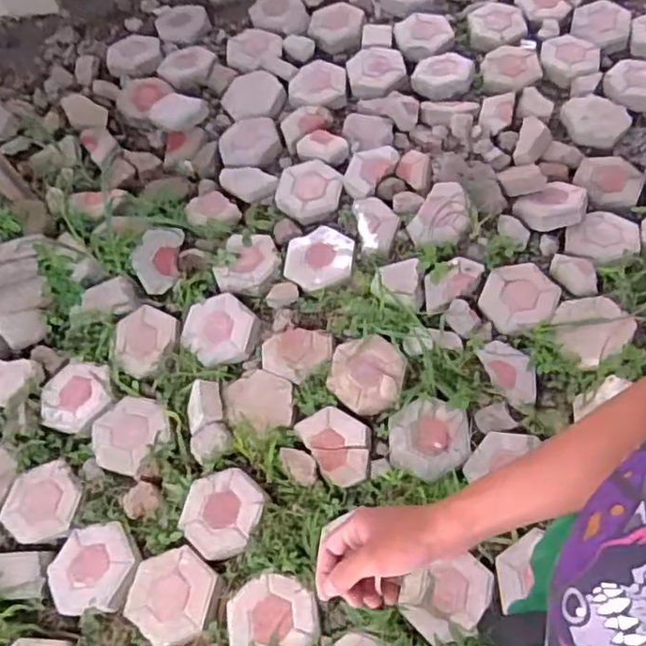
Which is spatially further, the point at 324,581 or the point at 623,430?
the point at 324,581

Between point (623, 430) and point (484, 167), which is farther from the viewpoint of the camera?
point (484, 167)

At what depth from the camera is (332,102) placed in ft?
6.87

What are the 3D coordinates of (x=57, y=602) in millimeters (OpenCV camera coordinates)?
(-605, 647, 1492)

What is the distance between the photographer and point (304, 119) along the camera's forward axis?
203.8 cm

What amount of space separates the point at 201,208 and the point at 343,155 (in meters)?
0.47

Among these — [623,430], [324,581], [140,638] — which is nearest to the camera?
[623,430]

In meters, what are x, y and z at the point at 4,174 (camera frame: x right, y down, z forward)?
(-0.939, -0.440, 1.999)

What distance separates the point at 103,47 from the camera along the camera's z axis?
7.609 feet

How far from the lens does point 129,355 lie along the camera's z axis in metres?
1.74

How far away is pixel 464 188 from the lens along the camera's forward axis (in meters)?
1.79

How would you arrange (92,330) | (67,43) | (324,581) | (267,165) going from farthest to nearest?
(67,43) → (267,165) → (92,330) → (324,581)

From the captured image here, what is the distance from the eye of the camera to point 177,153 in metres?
2.06

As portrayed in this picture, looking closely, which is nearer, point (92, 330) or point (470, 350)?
point (470, 350)

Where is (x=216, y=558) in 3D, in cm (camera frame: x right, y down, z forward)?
(-23.8, 53.8, 143.8)

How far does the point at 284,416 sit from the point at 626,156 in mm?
1293

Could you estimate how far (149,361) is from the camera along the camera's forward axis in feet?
5.59

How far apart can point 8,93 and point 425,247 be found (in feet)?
5.07

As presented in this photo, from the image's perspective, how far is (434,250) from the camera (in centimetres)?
177.7

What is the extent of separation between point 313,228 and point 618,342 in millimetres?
913

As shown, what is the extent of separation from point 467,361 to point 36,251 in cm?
123.9

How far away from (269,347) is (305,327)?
11.5 centimetres

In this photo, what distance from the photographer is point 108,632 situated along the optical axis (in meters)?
1.43
